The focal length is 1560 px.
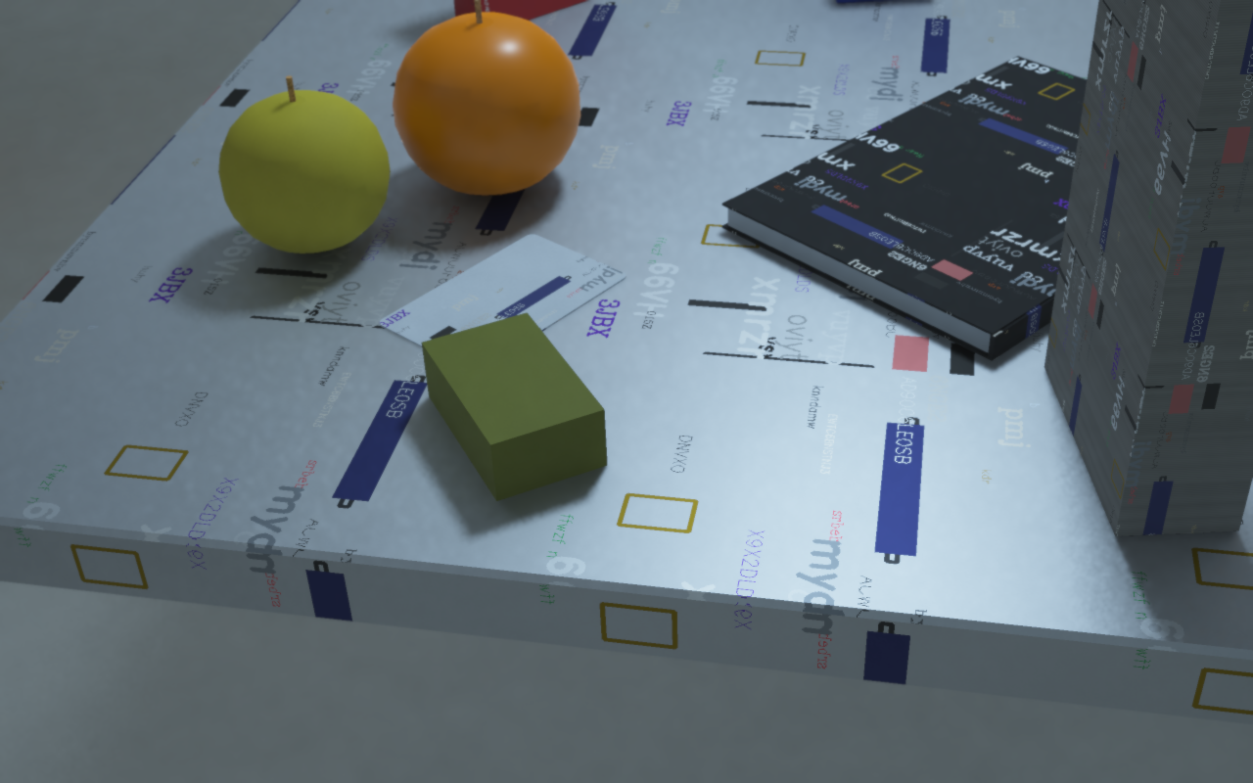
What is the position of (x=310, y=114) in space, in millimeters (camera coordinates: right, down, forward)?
(-124, -109, 611)

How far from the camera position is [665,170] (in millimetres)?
692

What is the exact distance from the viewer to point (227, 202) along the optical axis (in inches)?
24.57

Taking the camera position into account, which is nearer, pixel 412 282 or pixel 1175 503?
pixel 1175 503

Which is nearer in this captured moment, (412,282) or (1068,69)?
(412,282)

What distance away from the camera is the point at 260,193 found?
60.6 centimetres

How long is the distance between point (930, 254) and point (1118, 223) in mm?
138

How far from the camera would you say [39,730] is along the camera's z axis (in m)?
1.422

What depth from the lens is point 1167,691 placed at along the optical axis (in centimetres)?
45.9

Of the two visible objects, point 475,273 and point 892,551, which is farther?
point 475,273

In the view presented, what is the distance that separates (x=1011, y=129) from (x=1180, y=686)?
1.006 ft

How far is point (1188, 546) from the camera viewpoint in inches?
18.98

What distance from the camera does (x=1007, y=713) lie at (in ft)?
4.586

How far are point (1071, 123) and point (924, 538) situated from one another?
0.279 meters

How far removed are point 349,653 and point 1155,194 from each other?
3.838ft

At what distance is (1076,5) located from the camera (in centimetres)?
82.6

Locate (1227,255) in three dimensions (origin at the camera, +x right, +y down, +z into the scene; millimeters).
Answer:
(164, -37, 427)
